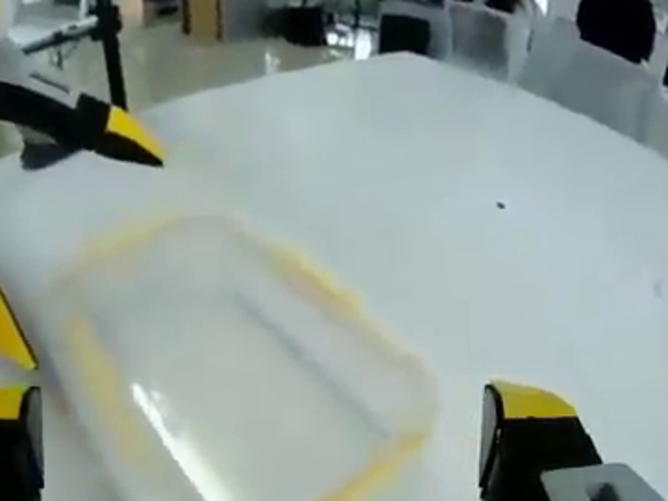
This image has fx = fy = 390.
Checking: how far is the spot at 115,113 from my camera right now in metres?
around 0.20 meters
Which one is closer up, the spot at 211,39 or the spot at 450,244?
the spot at 450,244
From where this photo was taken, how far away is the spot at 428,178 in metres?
around 0.43 meters
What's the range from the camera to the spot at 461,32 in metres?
around 1.74 meters
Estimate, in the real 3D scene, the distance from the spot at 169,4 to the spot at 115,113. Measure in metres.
around 5.54 meters
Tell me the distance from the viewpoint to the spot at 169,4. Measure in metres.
around 4.19 meters
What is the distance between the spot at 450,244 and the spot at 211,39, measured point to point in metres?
around 4.84 meters
